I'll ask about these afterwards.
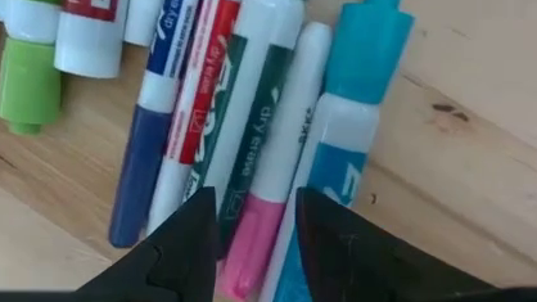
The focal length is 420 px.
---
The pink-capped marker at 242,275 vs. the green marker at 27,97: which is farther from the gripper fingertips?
green marker

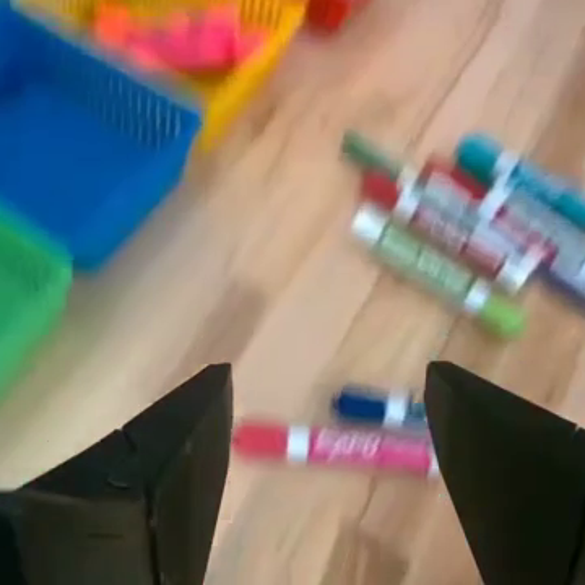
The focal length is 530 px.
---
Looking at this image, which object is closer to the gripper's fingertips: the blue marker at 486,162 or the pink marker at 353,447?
pink marker

